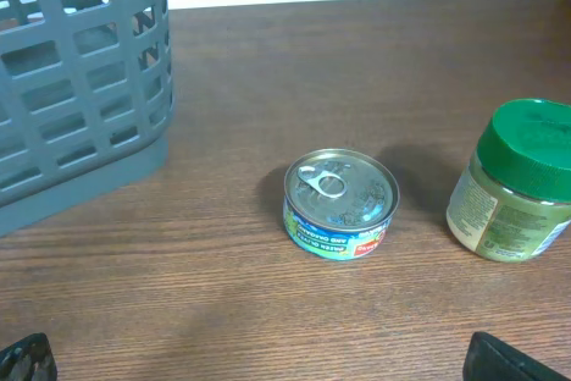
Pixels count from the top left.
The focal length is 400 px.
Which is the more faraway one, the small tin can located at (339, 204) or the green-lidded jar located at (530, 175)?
small tin can
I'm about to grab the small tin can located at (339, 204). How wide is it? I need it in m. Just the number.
0.074
